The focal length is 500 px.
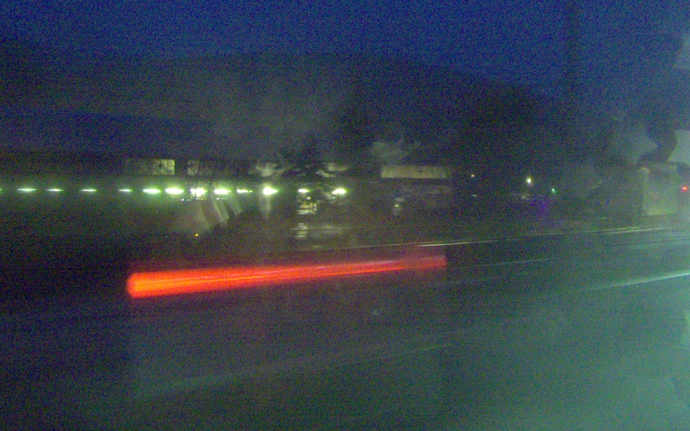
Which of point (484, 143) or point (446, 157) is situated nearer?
point (446, 157)

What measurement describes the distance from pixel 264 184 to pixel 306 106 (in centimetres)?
41

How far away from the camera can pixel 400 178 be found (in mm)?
2594

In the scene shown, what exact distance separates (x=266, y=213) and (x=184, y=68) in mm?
701

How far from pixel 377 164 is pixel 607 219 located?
40829 millimetres

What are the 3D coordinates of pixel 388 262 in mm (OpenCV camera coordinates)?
(216, 223, 2492)

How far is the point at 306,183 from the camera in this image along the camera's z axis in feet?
7.48

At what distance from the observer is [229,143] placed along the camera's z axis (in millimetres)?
2177

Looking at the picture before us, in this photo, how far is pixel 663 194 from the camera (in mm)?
11010

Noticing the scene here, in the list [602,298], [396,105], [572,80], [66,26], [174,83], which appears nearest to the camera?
[66,26]

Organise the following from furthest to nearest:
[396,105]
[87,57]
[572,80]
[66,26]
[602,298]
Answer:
1. [572,80]
2. [602,298]
3. [396,105]
4. [87,57]
5. [66,26]

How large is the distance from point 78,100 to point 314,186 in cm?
101

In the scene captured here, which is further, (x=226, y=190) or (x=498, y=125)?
(x=498, y=125)

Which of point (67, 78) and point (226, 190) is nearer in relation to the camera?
point (67, 78)

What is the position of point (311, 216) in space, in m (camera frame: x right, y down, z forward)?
(-0.15, 0.00, 2.25)

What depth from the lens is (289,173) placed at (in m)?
2.30

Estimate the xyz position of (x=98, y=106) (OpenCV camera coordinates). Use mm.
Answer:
(-972, -413, 1962)

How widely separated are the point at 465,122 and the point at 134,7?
59613 mm

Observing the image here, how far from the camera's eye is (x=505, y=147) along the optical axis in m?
60.0

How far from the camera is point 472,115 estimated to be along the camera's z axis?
59051 mm

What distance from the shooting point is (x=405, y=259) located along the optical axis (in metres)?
2.48

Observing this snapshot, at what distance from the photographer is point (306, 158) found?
92.6 inches

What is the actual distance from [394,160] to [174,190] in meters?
1.16
